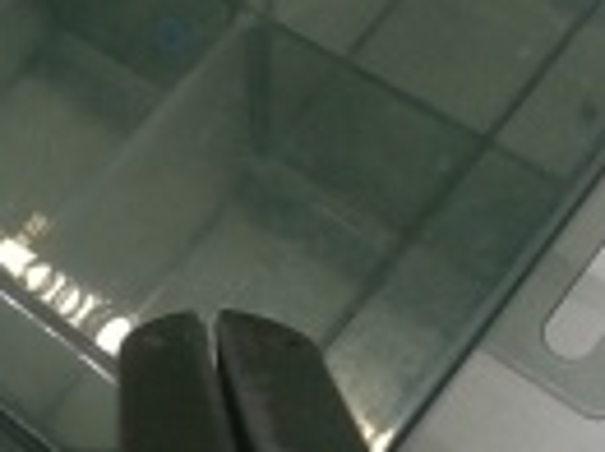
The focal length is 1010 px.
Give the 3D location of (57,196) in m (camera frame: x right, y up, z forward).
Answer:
(-0.044, 0.006, 0.179)

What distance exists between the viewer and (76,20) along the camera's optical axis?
0.184 metres

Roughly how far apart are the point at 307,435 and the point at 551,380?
0.055 metres

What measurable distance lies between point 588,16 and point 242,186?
68mm

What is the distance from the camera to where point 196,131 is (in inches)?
5.86

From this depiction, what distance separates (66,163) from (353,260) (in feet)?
0.179

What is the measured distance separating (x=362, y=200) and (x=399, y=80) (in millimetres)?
27

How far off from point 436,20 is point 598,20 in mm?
27

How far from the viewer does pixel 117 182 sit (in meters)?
0.134

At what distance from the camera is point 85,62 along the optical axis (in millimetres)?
189

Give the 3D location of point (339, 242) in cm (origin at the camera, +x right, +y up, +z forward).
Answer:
(0.5, -0.3, 17.4)

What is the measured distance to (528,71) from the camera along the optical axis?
188mm

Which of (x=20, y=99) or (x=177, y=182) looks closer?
(x=177, y=182)

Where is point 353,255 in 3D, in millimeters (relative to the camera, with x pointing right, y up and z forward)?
(8, -5, 173)

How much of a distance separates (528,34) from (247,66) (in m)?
0.064

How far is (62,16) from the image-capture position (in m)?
0.186

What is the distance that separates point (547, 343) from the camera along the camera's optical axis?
138 mm

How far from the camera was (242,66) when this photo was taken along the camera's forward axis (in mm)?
150

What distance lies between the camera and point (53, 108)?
0.610 feet
